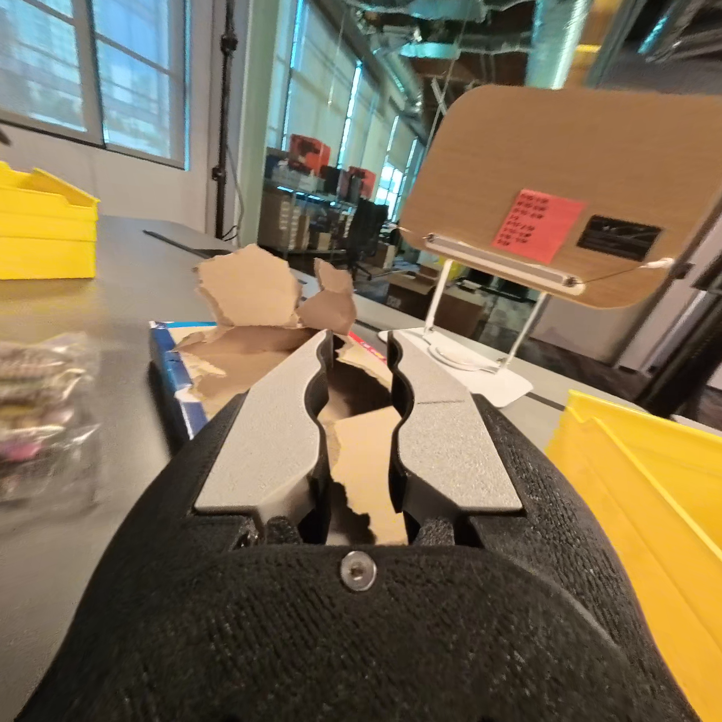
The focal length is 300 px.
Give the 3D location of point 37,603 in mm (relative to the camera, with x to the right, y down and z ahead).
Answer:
(-137, 102, 128)

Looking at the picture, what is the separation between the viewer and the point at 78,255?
38.9 cm

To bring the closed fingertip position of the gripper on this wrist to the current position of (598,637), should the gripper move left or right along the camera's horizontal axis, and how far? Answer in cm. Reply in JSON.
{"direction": "right", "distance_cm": 3.5}

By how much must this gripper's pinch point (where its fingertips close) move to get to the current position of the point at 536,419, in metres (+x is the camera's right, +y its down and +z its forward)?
(0.228, 0.089, 0.240)

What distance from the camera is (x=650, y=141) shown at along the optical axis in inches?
13.51

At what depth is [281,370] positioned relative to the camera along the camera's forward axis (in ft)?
0.349

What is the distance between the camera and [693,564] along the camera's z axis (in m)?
0.119

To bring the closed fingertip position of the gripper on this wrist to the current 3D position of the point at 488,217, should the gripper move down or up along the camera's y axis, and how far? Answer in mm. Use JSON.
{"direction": "up", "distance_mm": 186}

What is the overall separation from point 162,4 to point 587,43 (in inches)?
163.22

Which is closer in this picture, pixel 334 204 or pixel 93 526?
pixel 93 526

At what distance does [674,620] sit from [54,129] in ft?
11.719

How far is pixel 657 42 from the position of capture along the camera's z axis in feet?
7.241

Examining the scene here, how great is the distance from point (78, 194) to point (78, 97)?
3.024 m

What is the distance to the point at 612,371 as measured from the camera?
329.5 cm

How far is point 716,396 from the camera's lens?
3.386 metres

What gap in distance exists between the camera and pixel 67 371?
0.720 ft

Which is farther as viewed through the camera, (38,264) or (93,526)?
(38,264)

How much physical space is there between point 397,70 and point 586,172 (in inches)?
219.98

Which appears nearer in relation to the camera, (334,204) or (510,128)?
(510,128)

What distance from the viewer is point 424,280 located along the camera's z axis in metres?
3.136

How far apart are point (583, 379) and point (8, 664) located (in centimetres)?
347.5

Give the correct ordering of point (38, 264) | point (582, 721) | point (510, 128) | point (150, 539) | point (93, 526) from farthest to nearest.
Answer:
1. point (510, 128)
2. point (38, 264)
3. point (93, 526)
4. point (150, 539)
5. point (582, 721)

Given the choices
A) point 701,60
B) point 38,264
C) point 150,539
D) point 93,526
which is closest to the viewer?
point 150,539

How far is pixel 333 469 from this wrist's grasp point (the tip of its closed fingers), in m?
0.095

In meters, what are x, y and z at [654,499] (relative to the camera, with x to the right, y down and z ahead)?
(0.137, 0.065, 0.141)

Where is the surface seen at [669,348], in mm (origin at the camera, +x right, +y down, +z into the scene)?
(3551, -145, 3491)

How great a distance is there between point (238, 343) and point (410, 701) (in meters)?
0.313
